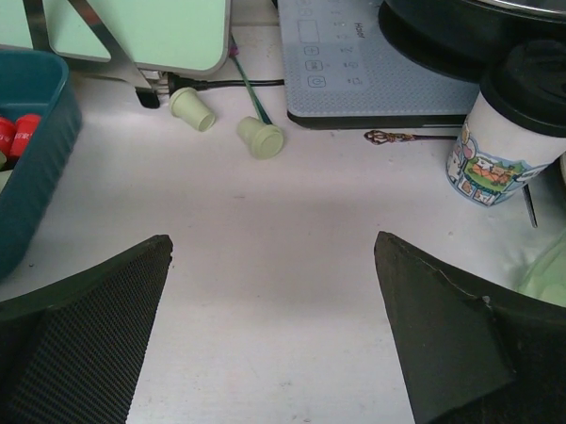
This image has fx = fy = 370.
Q1. If someone said the camera shows the induction cooker at pixel column 374, row 57 on the gripper's left, would you disagree or agree?
A1. Disagree.

Q2. The induction cooker at pixel column 374, row 57 would fall on which page of a book spread, right or left, if the image is printed as-is?
A2. Right.

Q3. Someone directly in front of the camera, looking back at it, wants to face the dark-lidded cup at pixel column 508, row 132. Should they turn right or left?
A3. Left.

Q4. If this image were spun half a turn, would the gripper appear left of the dark-lidded cup at pixel column 508, row 132?
A4. No.

